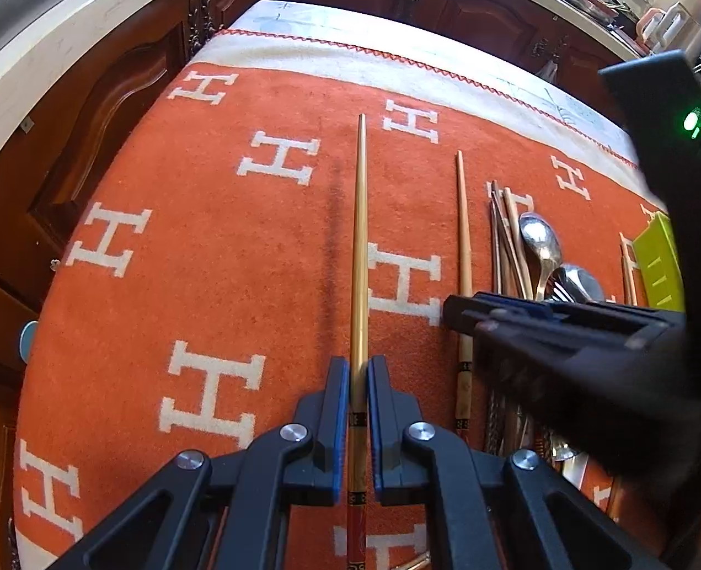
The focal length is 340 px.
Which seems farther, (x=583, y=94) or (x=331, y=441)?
(x=583, y=94)

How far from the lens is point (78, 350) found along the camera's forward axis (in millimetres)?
133

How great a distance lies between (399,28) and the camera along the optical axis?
0.347 m

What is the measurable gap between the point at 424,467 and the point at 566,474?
0.158 meters

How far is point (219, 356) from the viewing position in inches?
5.95

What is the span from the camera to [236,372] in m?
0.150

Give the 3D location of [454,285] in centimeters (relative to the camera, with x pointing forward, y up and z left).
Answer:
(19.4, 0.0, -6.1)

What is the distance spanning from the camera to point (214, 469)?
7.1cm

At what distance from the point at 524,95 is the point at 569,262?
0.833 feet

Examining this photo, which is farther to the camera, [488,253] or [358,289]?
[488,253]

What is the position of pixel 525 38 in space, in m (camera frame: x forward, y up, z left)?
(0.614, 0.633, -0.450)

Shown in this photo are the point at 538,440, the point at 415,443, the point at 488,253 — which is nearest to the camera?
the point at 415,443

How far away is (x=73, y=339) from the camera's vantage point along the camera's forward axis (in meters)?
0.134

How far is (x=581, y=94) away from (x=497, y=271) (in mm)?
966

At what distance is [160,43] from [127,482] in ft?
1.336

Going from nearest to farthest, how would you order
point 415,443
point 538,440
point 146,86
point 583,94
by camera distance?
point 415,443
point 538,440
point 146,86
point 583,94

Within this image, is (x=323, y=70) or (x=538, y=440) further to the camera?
(x=323, y=70)

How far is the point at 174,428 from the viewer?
0.132 m

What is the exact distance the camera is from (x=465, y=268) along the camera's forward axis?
0.195 meters

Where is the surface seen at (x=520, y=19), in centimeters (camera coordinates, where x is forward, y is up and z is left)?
(56.9, 65.8, -42.0)

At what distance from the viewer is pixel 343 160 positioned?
0.216m

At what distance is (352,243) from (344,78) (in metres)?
0.171

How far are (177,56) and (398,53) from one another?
276 mm
